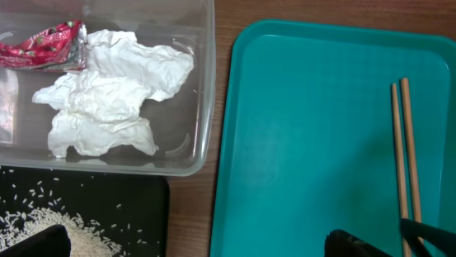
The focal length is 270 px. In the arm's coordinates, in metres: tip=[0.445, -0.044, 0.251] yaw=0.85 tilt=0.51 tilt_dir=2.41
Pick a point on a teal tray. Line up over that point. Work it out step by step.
Teal tray: at (307, 173)
Going straight down, the gripper lands at: (197, 181)
Error right in the image ~ 0.144 m
Error up in the image ~ 0.011 m
Image right, in the arm's axes = (cos(yaw), sin(yaw)) = (cos(0.85), sin(0.85)) = (0.660, 0.751)
Image up, in the arm's axes = (-sin(yaw), cos(yaw)) = (-0.751, 0.660)
Move = error right * image right + error up * image up = 0.144 * (0.660, 0.751) + 0.011 * (-0.751, 0.660) = (0.087, 0.115) m
New position = tip + move = (0.445, -0.044) + (0.087, 0.115) = (0.532, 0.071) m
Distance to move = sqrt(0.087**2 + 0.115**2) = 0.144 m
Already lined up (within 0.02 m)? 0.144 >= 0.02, so no
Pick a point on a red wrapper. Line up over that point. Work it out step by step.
Red wrapper: at (50, 52)
Going straight down, the gripper lands at: (197, 181)
Error right in the image ~ -0.176 m
Error up in the image ~ 0.154 m
Image right, in the arm's axes = (cos(yaw), sin(yaw)) = (cos(0.85), sin(0.85)) = (0.660, 0.751)
Image up, in the arm's axes = (-sin(yaw), cos(yaw)) = (-0.751, 0.660)
Move = error right * image right + error up * image up = -0.176 * (0.660, 0.751) + 0.154 * (-0.751, 0.660) = (-0.232, -0.031) m
New position = tip + move = (0.445, -0.044) + (-0.232, -0.031) = (0.213, -0.075) m
Distance to move = sqrt((-0.232)**2 + (-0.031)**2) = 0.234 m
Already lined up (within 0.02 m)? 0.234 >= 0.02, so no
